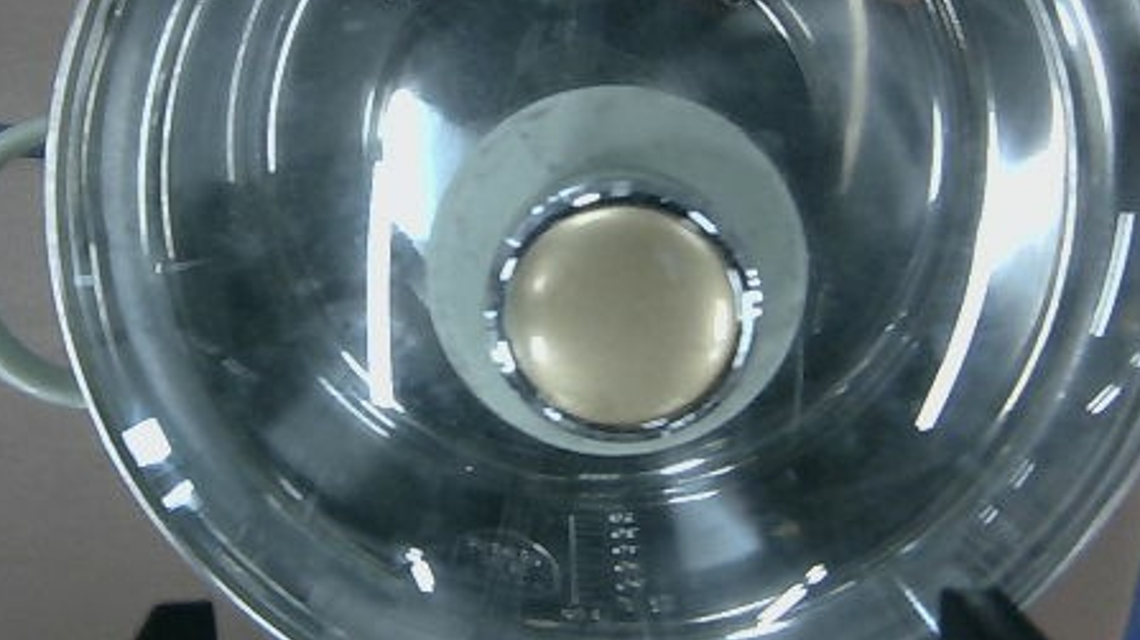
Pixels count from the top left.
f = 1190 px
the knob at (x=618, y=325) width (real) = 38 millimetres
